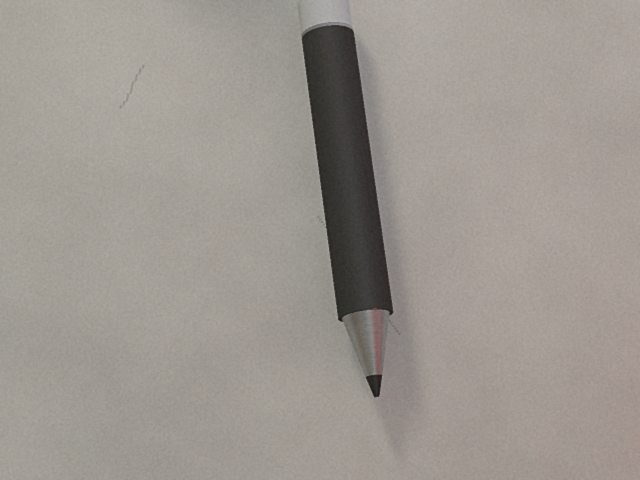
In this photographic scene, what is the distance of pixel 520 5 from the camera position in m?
0.448

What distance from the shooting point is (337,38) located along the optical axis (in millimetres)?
423

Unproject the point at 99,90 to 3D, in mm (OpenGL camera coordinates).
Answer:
(-63, 43, -428)

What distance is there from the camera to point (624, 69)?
0.444 metres

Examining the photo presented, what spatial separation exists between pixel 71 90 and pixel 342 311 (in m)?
0.102

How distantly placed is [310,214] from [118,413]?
0.077 meters

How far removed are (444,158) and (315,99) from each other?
4.2cm

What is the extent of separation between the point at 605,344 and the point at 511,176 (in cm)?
5.5

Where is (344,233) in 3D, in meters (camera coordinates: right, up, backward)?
(0.007, 0.002, -0.407)

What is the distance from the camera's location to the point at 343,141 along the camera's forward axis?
1.358 ft

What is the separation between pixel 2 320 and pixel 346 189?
10.0cm

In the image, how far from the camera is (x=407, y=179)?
429mm

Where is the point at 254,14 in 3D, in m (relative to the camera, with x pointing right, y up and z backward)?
(-0.019, 0.066, -0.439)

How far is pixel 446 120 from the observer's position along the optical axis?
1.427 feet

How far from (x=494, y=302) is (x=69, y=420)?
0.400 feet

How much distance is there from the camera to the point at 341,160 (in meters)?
0.413

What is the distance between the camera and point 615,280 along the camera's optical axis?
425mm

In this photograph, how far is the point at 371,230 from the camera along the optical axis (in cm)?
40.8
